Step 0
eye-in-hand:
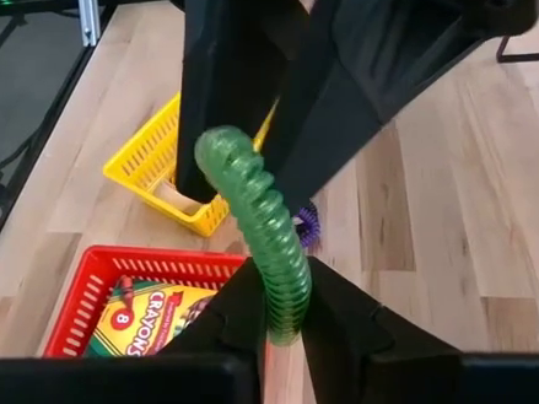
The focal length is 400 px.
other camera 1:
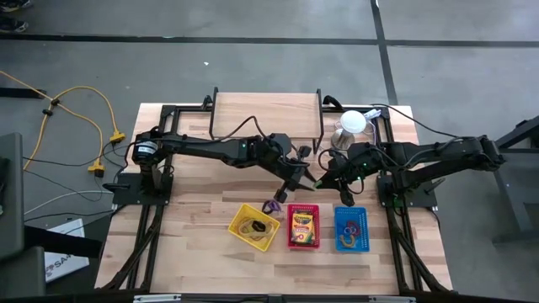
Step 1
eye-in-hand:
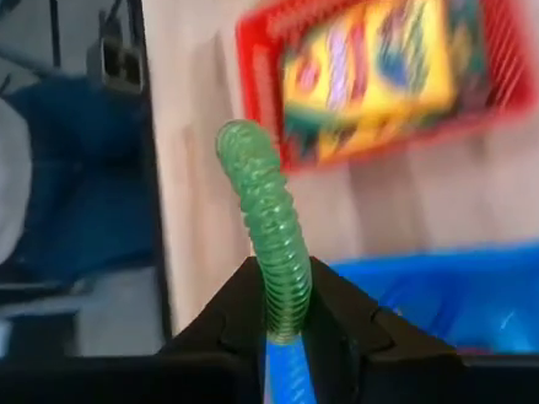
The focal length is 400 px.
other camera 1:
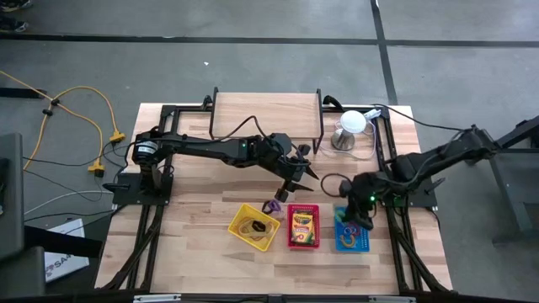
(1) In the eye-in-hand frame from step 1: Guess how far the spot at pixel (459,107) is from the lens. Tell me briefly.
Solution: Close to 21.9 cm.
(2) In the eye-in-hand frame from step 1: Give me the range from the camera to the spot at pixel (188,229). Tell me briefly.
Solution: It's about 35.8 cm away.
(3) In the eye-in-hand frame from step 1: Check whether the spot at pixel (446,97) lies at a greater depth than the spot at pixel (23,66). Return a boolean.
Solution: false
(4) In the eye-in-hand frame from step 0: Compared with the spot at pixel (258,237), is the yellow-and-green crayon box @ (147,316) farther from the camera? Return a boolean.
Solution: true
